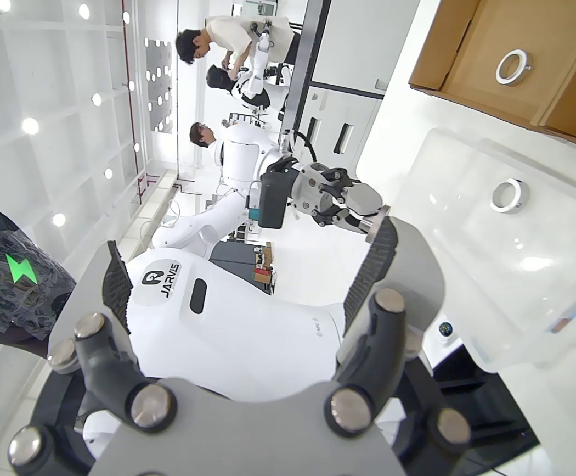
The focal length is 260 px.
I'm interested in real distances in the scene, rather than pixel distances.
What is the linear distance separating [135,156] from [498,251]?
7.005m

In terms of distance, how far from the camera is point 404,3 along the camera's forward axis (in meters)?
0.850

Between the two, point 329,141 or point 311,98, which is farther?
point 329,141

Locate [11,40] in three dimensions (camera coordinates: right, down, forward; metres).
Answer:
(-3.365, -2.433, 2.521)

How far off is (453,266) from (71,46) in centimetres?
557.5

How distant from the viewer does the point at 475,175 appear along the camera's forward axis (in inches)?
18.25

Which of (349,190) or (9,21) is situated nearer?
(349,190)

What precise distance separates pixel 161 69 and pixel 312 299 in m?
5.783

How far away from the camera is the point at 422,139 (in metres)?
0.606

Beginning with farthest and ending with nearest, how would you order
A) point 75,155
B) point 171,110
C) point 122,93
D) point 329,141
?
point 171,110
point 122,93
point 75,155
point 329,141

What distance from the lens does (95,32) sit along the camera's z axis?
12.677ft

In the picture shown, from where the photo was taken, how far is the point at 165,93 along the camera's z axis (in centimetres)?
557.3

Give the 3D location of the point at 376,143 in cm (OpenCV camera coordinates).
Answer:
(25.5, -27.9, 80.5)

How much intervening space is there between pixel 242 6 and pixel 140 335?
650.3 centimetres

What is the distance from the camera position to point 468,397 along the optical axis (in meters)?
0.851

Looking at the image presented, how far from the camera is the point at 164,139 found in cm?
601.3

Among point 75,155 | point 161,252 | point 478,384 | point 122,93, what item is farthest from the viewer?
point 122,93

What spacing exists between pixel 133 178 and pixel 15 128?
9.980 ft

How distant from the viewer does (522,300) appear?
36.6 cm

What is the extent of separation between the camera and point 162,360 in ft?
1.101

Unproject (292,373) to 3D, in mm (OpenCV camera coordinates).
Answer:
(3, 210, 417)

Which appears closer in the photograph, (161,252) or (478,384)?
(161,252)

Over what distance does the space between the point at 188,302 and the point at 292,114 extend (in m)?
0.911
